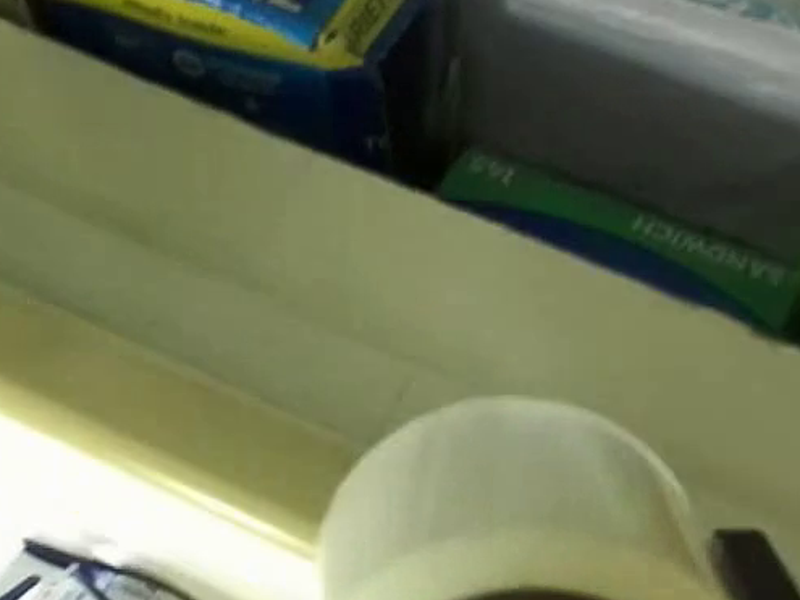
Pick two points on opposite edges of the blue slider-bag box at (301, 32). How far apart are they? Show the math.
Actual span: about 12.1 cm
Endpoints: (45, 17), (452, 41)
Apparent span = sqrt((452 - 45)^2 + (41 - 17)^2) = 408 px
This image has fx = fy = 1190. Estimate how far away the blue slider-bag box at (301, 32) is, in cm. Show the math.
Distance = focal length * actual span / apparent span = 1190 * 12.1 / 408 = 35.3 cm
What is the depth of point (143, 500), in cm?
25.7
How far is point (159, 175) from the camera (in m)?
0.296
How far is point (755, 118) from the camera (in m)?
0.346
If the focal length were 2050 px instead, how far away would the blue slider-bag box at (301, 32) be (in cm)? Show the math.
Distance = focal length * actual span / apparent span = 2050 * 12.1 / 408 = 60.8 cm
